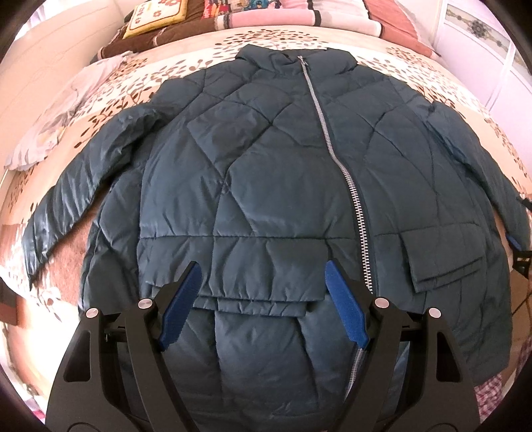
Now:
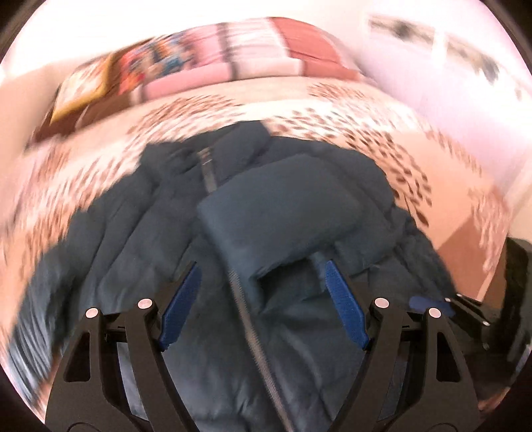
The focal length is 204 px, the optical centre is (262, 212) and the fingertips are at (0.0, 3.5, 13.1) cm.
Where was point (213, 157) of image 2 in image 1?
[308, 63]
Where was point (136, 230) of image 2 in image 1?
[234, 93]
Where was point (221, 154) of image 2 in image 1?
[315, 62]
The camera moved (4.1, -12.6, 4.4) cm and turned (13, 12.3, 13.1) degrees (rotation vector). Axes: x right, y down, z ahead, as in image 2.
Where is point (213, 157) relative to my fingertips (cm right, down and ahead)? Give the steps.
Same point in image 1: (308, 63)
Lens distortion: too large to triangulate
Depth by eye ≈ 33.3 cm
Right of the camera ≈ -8.4 cm
Down from the camera ≈ -9.3 cm
From the fingertips = (right, down, depth) - fingertips = (-8.4, -9.3, 33.3) - (0.0, 3.5, 13.1) = (-8.4, -12.8, 20.2) cm
Between the fingers? no
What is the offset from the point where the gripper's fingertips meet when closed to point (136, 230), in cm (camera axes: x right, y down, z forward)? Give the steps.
Same point in image 1: (234, 93)
Lens distortion: too large to triangulate
Depth by eye ≈ 24.2 cm
Right of the camera ≈ -17.5 cm
Down from the camera ≈ 2.5 cm
From the fingertips = (right, down, depth) - fingertips = (-17.5, 2.5, 24.2) - (0.0, 3.5, 13.1) = (-17.5, -1.0, 11.1) cm
Between the fingers? no
